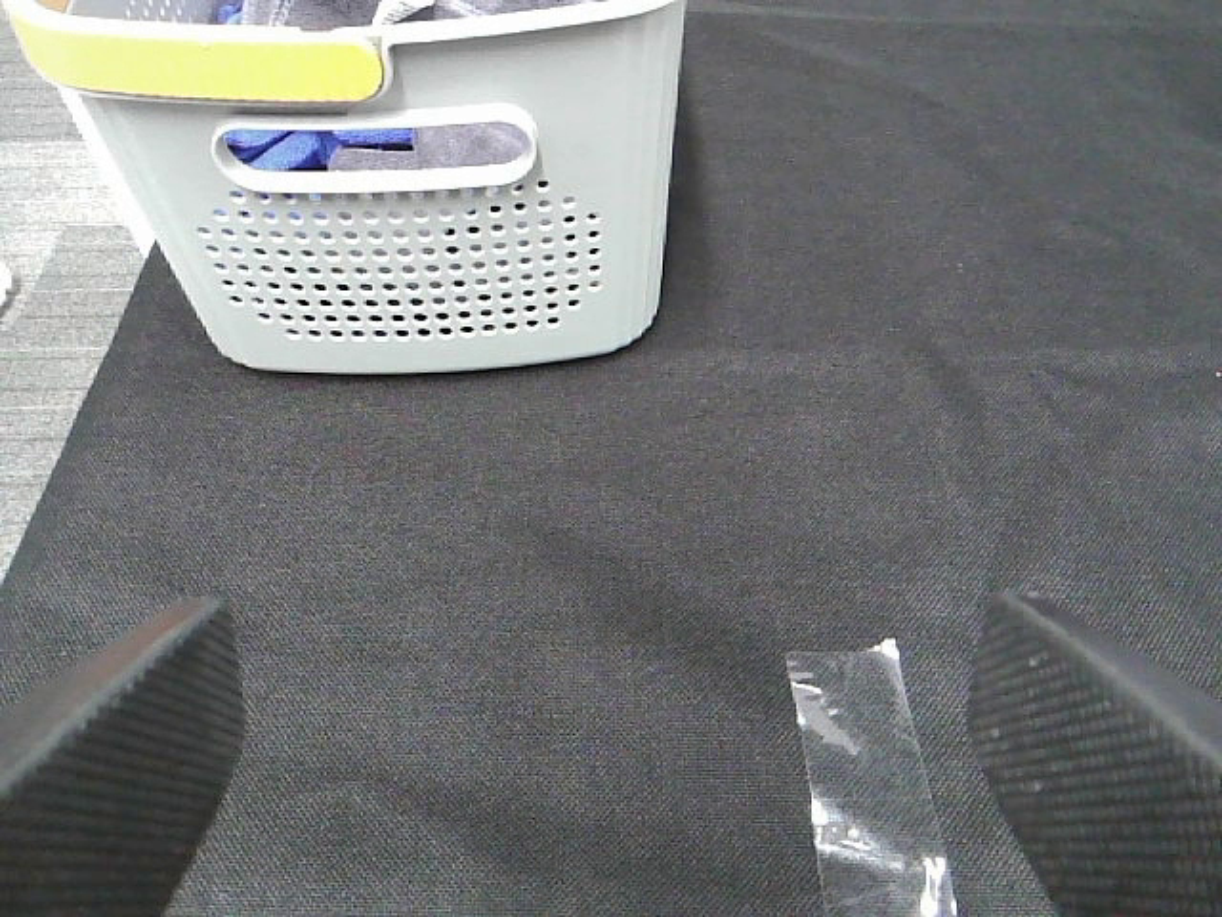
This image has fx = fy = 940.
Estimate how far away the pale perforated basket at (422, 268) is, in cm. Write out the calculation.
Real size ~ 22.2 cm
Opposite edges: (125, 187), (669, 187)
Size in the image = 669 - 125 = 544 px
Distance = focal length * real size / size in the image = 940 * 22.2 / 544 = 38.4 cm
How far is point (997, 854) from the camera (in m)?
0.327
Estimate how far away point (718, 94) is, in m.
0.613
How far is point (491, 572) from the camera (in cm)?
39.9
